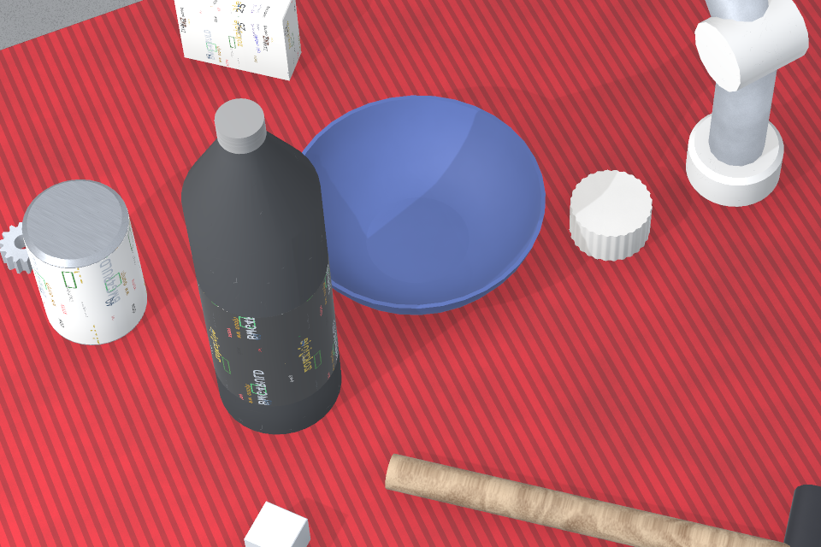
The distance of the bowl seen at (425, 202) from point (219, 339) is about 25 cm.
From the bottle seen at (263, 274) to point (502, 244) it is 29 cm.
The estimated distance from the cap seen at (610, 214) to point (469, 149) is 12 cm.
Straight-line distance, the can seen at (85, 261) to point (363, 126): 25 cm.
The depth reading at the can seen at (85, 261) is 159 cm.
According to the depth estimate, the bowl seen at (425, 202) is 174 cm from the camera.
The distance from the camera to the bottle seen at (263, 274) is 146 cm.
